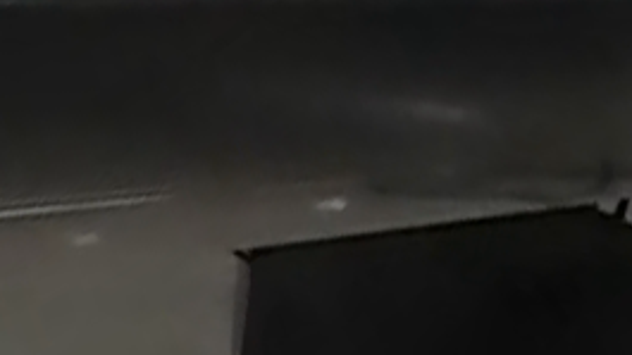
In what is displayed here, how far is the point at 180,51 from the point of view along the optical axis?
104.3 cm

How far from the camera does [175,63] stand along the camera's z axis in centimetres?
106.4

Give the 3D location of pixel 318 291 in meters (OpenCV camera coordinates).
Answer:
(0.002, 0.099, 1.198)

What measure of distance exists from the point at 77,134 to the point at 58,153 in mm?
26

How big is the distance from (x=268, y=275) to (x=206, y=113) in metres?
0.20

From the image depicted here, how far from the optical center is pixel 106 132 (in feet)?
3.61

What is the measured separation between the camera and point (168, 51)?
3.377 feet

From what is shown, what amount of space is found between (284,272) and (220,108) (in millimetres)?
165

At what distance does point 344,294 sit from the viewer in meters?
1.16

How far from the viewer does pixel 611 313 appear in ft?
3.18

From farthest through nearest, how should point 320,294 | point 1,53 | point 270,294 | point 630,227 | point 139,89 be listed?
1. point 270,294
2. point 320,294
3. point 139,89
4. point 630,227
5. point 1,53

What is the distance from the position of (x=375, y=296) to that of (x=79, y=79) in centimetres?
31.6

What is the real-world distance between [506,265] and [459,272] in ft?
0.20

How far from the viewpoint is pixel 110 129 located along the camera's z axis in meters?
1.11

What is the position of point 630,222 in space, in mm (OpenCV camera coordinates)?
(208, 30, 914)

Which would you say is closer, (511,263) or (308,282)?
(511,263)

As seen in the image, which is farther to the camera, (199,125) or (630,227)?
(199,125)

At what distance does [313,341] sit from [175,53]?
0.35 meters

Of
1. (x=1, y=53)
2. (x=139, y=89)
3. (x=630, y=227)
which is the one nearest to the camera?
(x=1, y=53)

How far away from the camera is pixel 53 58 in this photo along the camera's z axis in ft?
2.94

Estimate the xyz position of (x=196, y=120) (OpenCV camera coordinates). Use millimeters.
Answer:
(-102, -49, 1197)

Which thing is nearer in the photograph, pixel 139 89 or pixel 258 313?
pixel 139 89

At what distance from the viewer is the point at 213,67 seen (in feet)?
3.64
